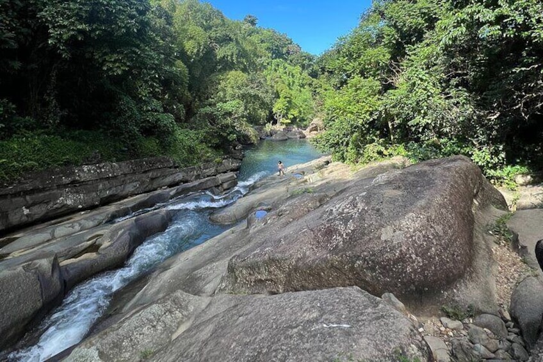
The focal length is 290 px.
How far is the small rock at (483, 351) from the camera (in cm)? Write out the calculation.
Opposite edges: (474, 344), (492, 358)
Physical size ≈ 26.9 cm
Size in pixels = √((492 − 474)² + (358 − 344)²) = 23 px
Depth = focal length × physical size ÷ size in pixels = 290 × 26.9 ÷ 23 = 339.2 cm
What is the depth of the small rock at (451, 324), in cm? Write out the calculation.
Opposite edges: (440, 320), (463, 326)
Physical size ≈ 33.3 cm
Size in pixels = √((463 − 440)² + (326 − 320)²) = 24 px
Depth = focal length × physical size ÷ size in pixels = 290 × 33.3 ÷ 24 = 402.4 cm
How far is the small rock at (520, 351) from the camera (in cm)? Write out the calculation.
Opposite edges: (519, 344), (519, 361)
Physical size ≈ 20.7 cm
Size in pixels = 361 − 344 = 17 px
Depth = focal length × physical size ÷ size in pixels = 290 × 20.7 ÷ 17 = 353.1 cm
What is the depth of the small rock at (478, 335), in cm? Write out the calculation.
Opposite edges: (468, 337), (489, 337)
Physical size ≈ 26.5 cm
Size in pixels = 489 − 468 = 21 px
Depth = focal length × physical size ÷ size in pixels = 290 × 26.5 ÷ 21 = 366.0 cm
